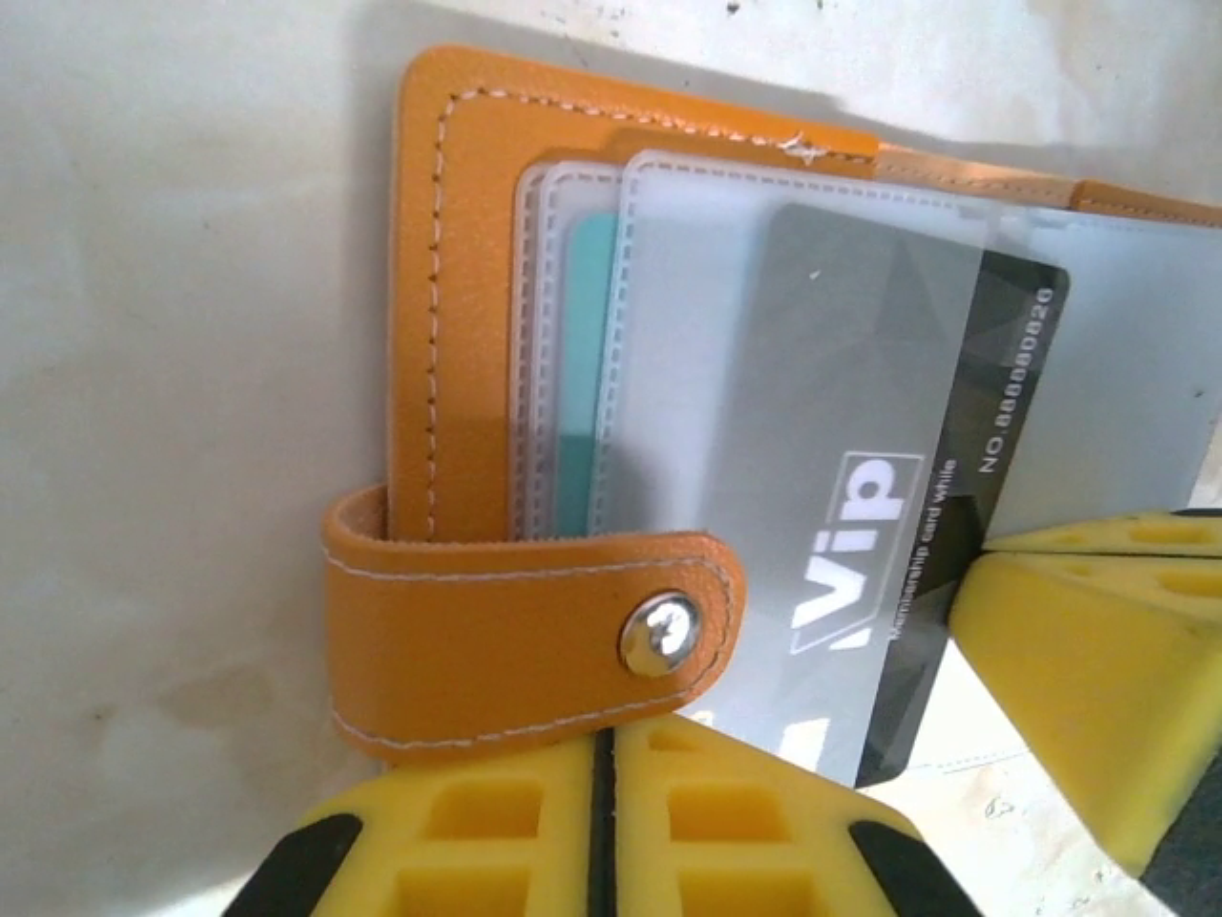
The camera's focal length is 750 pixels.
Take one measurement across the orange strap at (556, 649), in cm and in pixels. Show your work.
Physical size ≈ 4.0 cm
Endpoints: (327, 616), (720, 673)
Size in pixels = √((720 - 327)² + (673 - 616)²) = 397 px
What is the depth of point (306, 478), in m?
0.076
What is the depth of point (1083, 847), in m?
0.205
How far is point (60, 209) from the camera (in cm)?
6.0
